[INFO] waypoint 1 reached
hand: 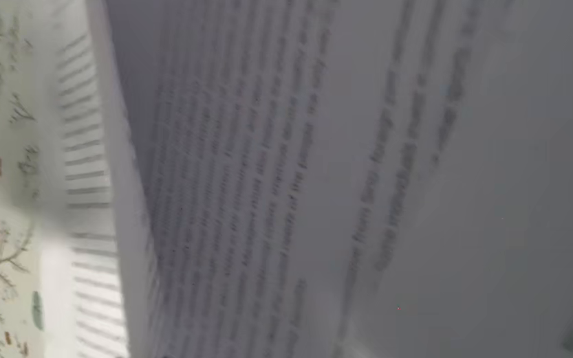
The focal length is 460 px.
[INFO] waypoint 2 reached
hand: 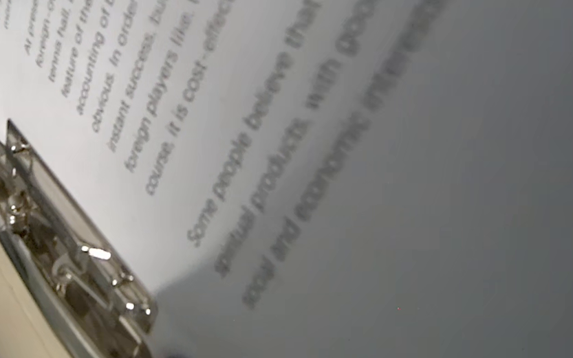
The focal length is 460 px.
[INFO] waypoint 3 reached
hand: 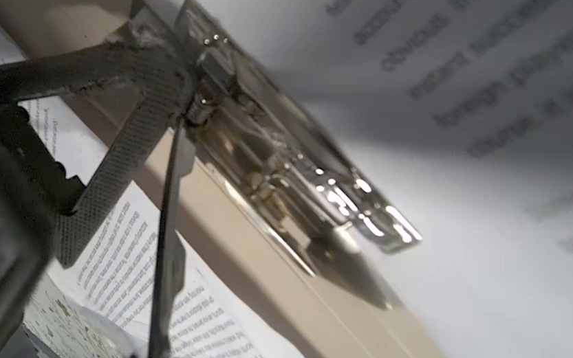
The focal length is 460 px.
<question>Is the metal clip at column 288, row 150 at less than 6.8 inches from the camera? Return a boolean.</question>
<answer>True</answer>
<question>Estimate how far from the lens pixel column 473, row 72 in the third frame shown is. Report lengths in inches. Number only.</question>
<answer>3.3</answer>
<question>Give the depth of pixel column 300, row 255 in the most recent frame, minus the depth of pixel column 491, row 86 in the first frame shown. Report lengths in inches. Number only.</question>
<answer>1.3</answer>
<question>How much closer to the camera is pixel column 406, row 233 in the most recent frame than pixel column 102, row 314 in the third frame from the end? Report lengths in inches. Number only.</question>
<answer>3.2</answer>
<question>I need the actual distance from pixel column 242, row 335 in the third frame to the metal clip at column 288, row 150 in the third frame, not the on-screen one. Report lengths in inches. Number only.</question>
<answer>3.8</answer>
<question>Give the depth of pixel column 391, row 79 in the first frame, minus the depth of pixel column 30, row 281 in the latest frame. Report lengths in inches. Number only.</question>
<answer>2.4</answer>
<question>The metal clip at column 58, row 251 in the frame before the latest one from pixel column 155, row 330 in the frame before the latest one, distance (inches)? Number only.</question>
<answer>1.4</answer>
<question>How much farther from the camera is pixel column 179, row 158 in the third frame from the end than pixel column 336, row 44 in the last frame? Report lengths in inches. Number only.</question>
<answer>2.6</answer>
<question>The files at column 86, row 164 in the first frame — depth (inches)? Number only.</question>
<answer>7.6</answer>
